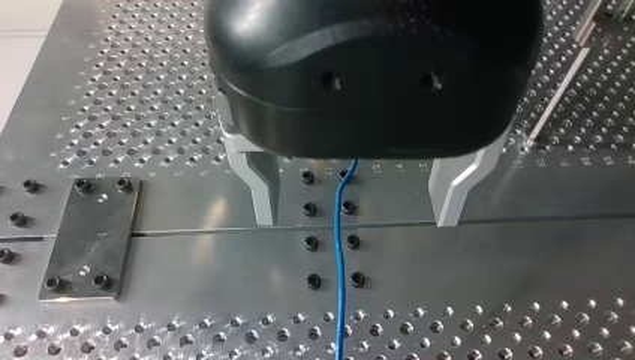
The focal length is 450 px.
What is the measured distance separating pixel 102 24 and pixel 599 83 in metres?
0.504

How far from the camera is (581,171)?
380 mm

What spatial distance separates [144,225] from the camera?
335 mm

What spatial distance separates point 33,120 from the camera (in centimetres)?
39.1

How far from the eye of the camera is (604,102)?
431 mm

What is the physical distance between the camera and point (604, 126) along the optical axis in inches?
16.23

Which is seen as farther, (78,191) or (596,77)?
(596,77)

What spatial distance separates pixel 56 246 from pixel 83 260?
0.024 m

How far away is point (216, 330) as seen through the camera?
11.50 inches

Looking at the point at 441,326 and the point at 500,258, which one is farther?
the point at 500,258

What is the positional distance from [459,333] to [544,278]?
79 mm

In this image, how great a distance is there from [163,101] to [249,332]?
0.767 feet

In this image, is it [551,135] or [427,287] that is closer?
[427,287]

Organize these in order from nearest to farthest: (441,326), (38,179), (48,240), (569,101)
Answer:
(441,326) → (48,240) → (38,179) → (569,101)

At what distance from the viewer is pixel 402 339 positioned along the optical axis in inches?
11.52

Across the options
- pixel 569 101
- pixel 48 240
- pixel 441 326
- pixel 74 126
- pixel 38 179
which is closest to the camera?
pixel 441 326

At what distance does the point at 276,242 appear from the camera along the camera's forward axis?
331 millimetres

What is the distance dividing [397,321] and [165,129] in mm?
248

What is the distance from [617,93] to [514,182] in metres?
0.169

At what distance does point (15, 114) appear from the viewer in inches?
15.55

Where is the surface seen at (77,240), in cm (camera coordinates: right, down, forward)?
(-17.2, 3.3, 32.0)

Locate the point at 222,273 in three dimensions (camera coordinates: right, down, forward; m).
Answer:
(-0.069, 0.055, 0.315)

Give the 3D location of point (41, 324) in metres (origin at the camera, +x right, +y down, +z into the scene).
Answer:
(-0.179, 0.083, 0.290)
